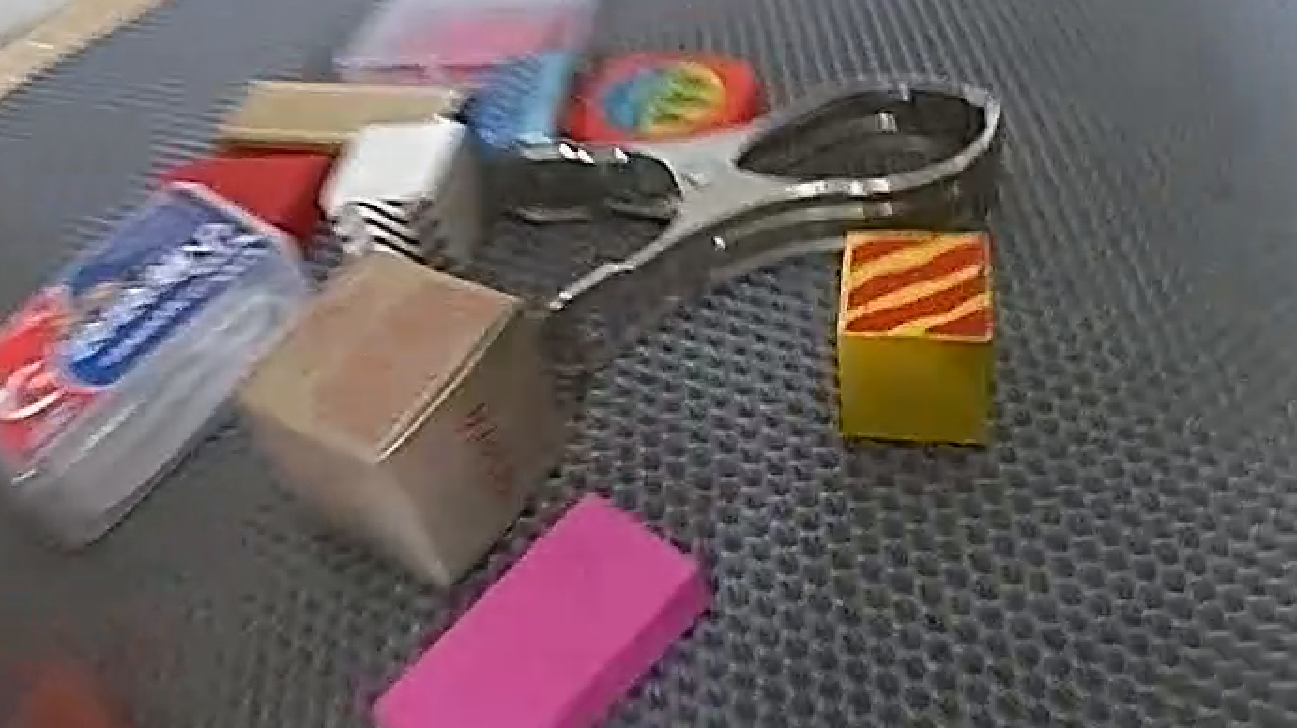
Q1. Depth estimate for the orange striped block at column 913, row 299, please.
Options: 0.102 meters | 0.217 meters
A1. 0.217 meters

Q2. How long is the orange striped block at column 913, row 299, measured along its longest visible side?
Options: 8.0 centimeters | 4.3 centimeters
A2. 4.3 centimeters

